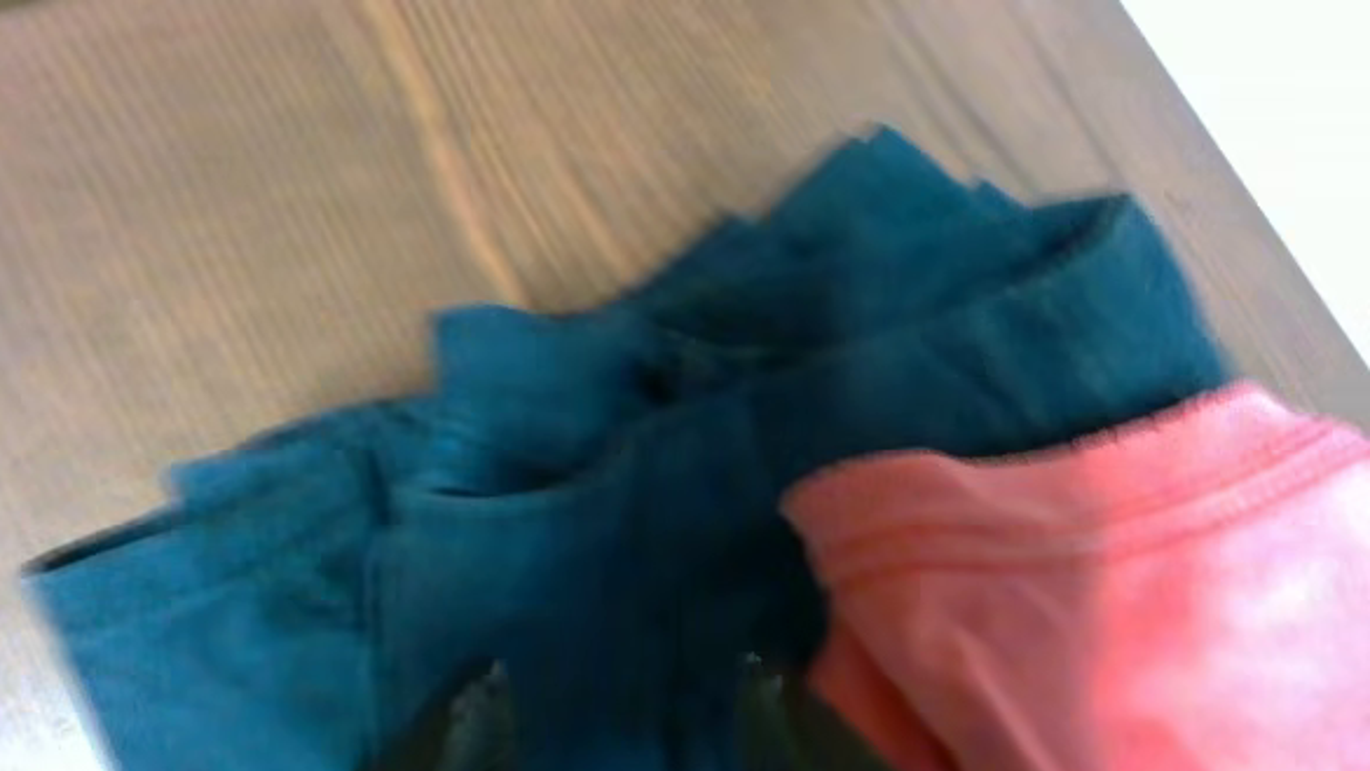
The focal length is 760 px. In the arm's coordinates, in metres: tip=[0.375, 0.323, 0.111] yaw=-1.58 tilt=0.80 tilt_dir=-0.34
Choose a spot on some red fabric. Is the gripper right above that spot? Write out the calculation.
Red fabric: pixel (1207, 514)
Where the gripper would land: (483, 669)
Offset right in the picture ≈ 0.128 m
Offset up in the picture ≈ 0.031 m
Picture right, in the arm's axes = (cos(yaw), sin(yaw)) = (cos(-1.58), sin(-1.58)) = (-0.009, -1.000)
Picture up, in the arm's axes = (-sin(yaw), cos(yaw)) = (1.000, -0.009)
Move = offset right · picture right + offset up · picture up = 0.128 · (-0.009, -1.000) + 0.031 · (1.000, -0.009) = (0.030, -0.128) m
New position = tip + move = (0.375, 0.323) + (0.030, -0.128) = (0.405, 0.195) m
Length of the move = √(0.030² + (-0.128)²) = 0.131 m
Lined up (within 0.02 m)? 0.131 ≥ 0.02, so no
